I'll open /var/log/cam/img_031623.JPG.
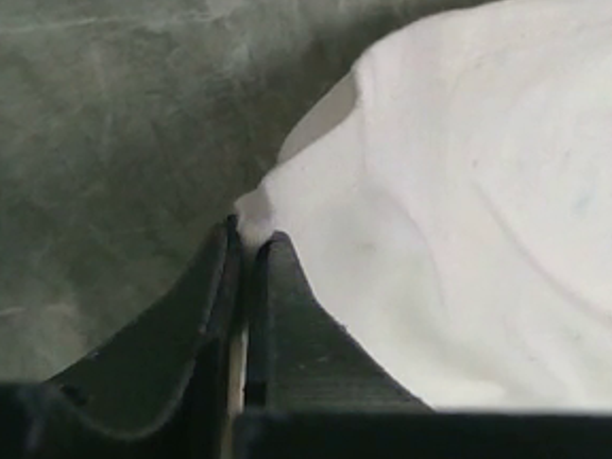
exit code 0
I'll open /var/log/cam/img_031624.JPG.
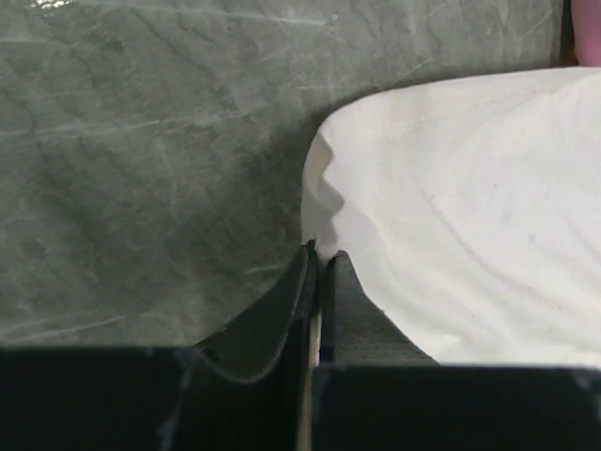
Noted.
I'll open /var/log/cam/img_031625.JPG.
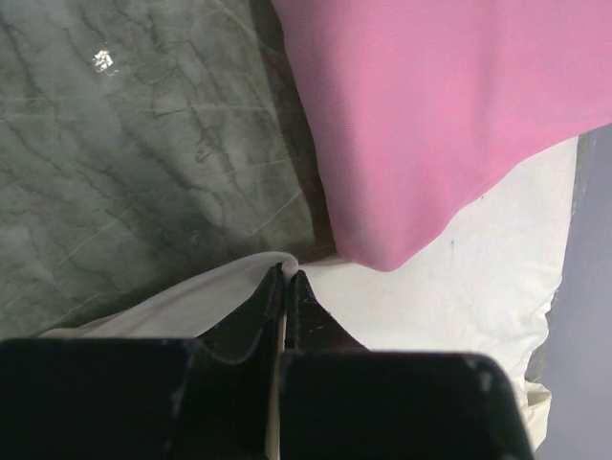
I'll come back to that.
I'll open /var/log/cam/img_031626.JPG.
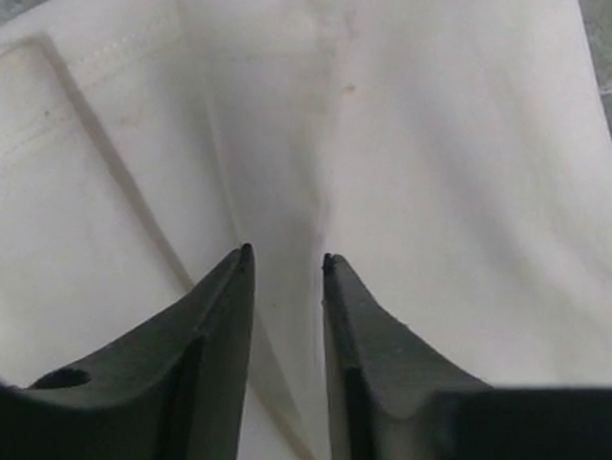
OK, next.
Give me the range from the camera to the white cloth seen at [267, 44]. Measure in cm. 15.2 cm
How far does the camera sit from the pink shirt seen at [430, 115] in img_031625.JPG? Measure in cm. 14.3 cm
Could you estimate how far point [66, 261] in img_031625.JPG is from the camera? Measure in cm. 12.7 cm
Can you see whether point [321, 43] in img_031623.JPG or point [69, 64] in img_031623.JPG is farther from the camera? point [321, 43] in img_031623.JPG
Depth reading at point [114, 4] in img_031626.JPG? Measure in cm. 14.1 cm
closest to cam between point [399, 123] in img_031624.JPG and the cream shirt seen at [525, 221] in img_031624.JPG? point [399, 123] in img_031624.JPG
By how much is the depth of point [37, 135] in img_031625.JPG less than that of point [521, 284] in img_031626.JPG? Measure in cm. 9.3 cm
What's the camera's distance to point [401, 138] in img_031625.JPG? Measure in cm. 13.7 cm
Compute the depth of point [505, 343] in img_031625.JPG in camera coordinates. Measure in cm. 35.4 cm
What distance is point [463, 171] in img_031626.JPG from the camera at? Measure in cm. 18.1 cm
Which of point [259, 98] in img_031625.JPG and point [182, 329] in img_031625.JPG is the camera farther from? point [182, 329] in img_031625.JPG
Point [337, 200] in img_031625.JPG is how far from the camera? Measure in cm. 14.5 cm
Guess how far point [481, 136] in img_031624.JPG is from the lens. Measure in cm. 26.5 cm
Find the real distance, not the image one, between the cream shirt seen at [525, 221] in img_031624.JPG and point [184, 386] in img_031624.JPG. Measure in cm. 31.5 cm
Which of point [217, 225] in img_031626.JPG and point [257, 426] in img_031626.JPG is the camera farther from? point [257, 426] in img_031626.JPG
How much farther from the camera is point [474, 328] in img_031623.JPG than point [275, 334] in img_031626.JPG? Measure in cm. 12.5 cm
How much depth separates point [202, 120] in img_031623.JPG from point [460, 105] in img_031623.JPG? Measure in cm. 5.2 cm
